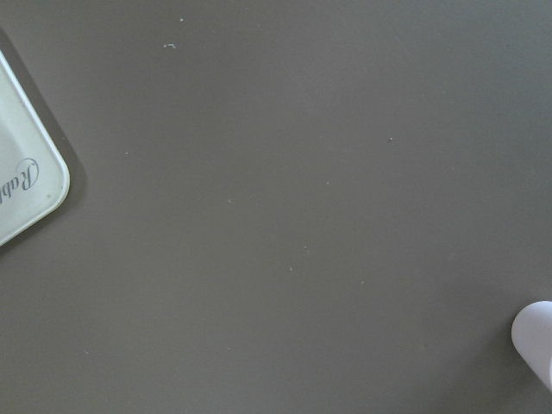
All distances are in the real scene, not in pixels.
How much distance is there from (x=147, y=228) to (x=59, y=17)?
0.226 m

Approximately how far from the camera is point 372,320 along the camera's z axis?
37.4 centimetres

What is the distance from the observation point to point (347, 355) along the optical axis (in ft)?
1.237

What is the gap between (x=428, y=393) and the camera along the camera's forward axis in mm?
371

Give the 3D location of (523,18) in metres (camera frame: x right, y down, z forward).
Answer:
(0.220, -0.170, 0.355)

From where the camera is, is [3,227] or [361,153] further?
[3,227]

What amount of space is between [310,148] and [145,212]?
17.1 centimetres

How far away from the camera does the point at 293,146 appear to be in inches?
14.82

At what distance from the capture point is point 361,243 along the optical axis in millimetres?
373

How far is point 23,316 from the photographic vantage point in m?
0.406

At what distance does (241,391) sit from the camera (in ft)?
1.271

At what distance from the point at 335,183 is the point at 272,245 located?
0.271 feet

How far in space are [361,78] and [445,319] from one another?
23.5 centimetres

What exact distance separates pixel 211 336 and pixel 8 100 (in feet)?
1.006

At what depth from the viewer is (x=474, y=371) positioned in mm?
367

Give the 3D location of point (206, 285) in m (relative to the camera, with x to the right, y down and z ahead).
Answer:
(-0.067, 0.074, 0.388)

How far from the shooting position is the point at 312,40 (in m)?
0.373

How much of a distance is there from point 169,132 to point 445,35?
10.63 inches

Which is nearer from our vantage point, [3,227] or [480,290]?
[480,290]

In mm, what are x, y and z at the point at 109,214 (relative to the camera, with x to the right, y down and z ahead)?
(-164, 5, 395)
